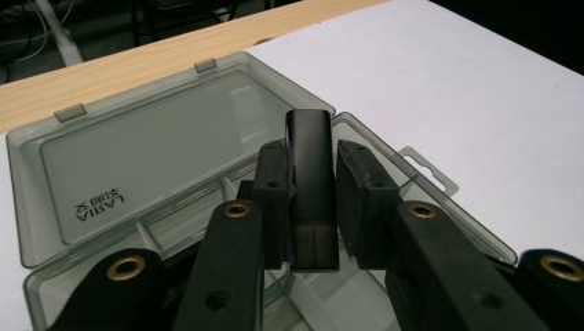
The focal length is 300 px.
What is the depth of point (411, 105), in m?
0.280
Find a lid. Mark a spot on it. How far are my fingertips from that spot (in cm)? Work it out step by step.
Where the fingertips would meet: pixel (317, 185), depth ~ 11.4 cm
Lid: pixel (108, 157), depth ~ 20.9 cm
Ahead = object depth - fingertip depth = 20.9 - 11.4 = 9.5 cm
Right of the fingertips ~ -13.9 cm
Down from the fingertips ~ -1.3 cm
Distance = sqrt(ahead**2 + right**2 + down**2) = sqrt(9.5**2 + (-13.9)**2 + (-1.3)**2) = 16.9 cm
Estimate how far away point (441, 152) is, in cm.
24.7
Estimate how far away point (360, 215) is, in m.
0.078
